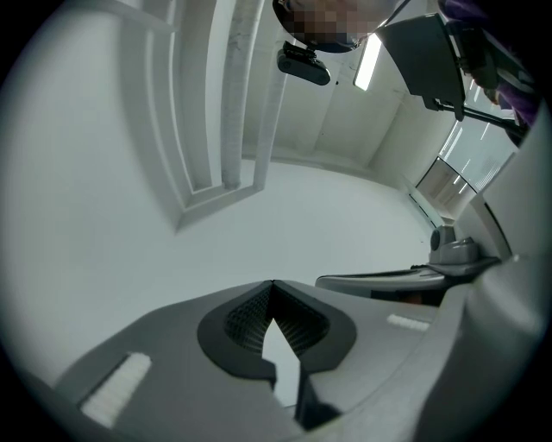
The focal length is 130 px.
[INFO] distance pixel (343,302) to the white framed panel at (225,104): 84.0 centimeters
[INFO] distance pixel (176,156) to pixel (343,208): 125.5 centimeters
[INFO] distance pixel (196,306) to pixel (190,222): 77.2 centimeters
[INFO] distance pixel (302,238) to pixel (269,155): 57.5 centimeters
